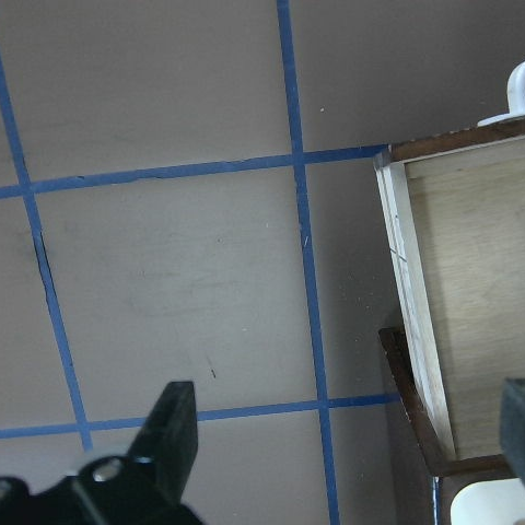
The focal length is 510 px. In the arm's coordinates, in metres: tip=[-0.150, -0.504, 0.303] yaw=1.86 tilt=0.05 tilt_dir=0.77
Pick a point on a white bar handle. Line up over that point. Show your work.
White bar handle: pixel (520, 93)
Going straight down, the gripper lands at: (324, 220)
Gap right in the image ≈ 0.110 m
Gap up in the image ≈ 0.096 m
Image right, in the arm's axes = (cos(yaw), sin(yaw)) = (cos(1.86), sin(1.86)) = (-0.285, 0.958)
Image up, in the arm's axes = (-sin(yaw), cos(yaw)) = (-0.958, -0.285)
Move = gap right × image right + gap up × image up = 0.110 × (-0.285, 0.958) + 0.096 × (-0.958, -0.285) = (-0.123, 0.078) m
New position = tip + move = (-0.150, -0.504) + (-0.123, 0.078) = (-0.273, -0.426) m
Length of the move = √((-0.123)² + 0.078²) = 0.146 m
Already lined up (within 0.02 m)? 0.146 ≥ 0.02, so no
